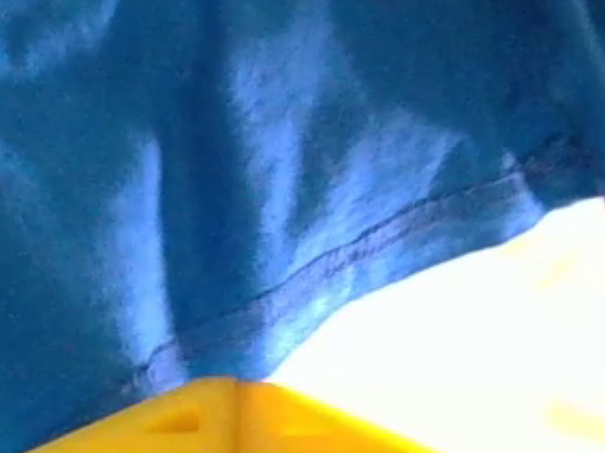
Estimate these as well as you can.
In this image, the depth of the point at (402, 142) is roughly 22.0 centimeters.
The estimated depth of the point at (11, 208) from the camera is 17.4 centimeters.
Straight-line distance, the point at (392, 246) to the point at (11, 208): 9.7 centimeters.
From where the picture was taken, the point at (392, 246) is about 22.2 centimeters away.
